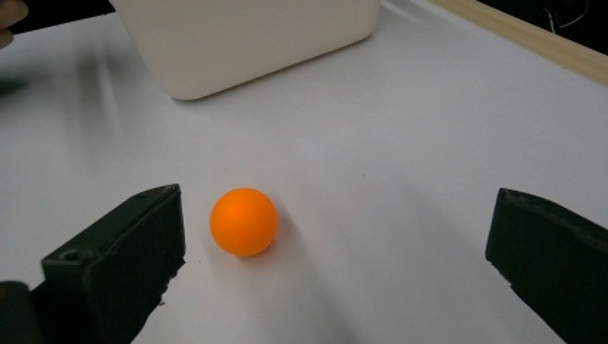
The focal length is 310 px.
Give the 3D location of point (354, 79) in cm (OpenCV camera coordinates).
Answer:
(5.0, -9.0, 30.4)

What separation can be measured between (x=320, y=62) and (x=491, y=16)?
0.858 feet

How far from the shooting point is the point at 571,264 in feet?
0.207

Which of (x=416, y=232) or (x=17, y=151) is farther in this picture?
(x=17, y=151)

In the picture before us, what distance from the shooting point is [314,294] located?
178 mm

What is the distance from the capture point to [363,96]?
0.287 metres

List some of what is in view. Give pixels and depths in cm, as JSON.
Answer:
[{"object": "small orange plastic ball", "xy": [244, 221], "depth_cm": 17.2}]

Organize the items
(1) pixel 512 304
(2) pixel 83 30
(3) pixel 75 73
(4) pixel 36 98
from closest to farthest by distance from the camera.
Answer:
(1) pixel 512 304
(4) pixel 36 98
(3) pixel 75 73
(2) pixel 83 30

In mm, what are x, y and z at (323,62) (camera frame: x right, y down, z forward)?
(21, -114, 326)

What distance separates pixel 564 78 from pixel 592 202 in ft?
0.476

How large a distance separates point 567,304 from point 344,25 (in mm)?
301

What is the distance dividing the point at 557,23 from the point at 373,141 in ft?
4.947

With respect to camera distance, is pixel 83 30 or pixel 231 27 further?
pixel 83 30

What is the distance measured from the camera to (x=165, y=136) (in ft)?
0.879

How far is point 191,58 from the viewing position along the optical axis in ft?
0.837

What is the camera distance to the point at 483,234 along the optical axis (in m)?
0.195

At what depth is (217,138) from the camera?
26.3 centimetres

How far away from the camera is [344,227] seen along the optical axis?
204mm
